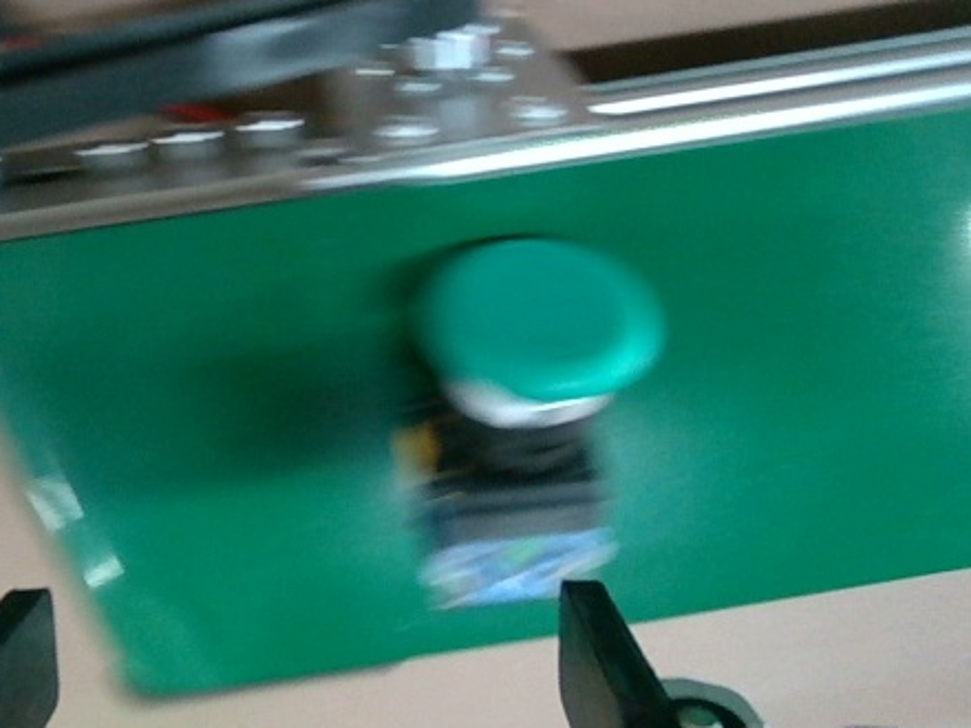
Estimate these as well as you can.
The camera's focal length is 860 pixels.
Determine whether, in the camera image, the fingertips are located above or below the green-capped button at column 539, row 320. Below.
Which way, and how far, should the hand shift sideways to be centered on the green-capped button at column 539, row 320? Right 4.3 centimeters.
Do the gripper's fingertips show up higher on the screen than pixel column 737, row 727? Yes.
